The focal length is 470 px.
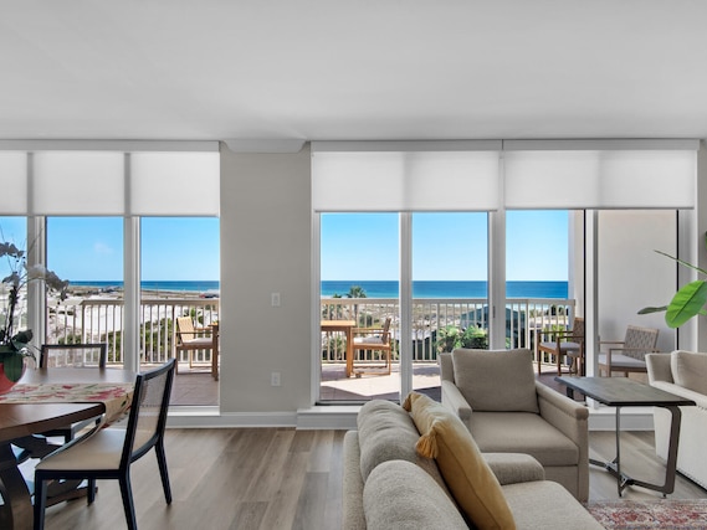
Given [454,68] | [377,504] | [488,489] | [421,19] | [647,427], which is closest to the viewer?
[377,504]

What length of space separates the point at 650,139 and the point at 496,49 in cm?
243

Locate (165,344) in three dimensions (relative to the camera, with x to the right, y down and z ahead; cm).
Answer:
(-203, 86, 510)

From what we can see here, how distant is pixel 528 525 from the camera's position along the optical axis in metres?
1.74

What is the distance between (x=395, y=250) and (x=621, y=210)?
6.92ft

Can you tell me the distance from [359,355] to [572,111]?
116 inches

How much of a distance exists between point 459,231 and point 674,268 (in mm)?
2033

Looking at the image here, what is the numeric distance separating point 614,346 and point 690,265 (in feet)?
3.27

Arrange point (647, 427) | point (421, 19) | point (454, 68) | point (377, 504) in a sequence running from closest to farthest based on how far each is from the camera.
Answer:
1. point (377, 504)
2. point (421, 19)
3. point (454, 68)
4. point (647, 427)

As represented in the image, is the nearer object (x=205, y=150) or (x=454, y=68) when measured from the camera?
(x=454, y=68)

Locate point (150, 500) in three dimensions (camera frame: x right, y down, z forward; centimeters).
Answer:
(-123, 144, 288)

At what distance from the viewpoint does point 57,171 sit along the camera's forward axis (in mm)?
4276

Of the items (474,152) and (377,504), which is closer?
(377,504)

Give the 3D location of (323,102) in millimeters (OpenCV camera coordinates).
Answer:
(-211, -1154, 3343)

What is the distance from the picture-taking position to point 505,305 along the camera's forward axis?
4.31 metres

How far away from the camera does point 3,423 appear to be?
77.0 inches

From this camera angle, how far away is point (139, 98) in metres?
3.27

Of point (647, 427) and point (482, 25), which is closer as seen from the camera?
point (482, 25)

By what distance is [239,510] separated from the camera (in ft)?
9.00

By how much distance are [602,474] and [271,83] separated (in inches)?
135

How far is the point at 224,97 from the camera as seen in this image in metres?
3.25

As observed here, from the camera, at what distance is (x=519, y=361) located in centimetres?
336

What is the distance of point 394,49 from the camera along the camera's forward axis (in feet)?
8.43
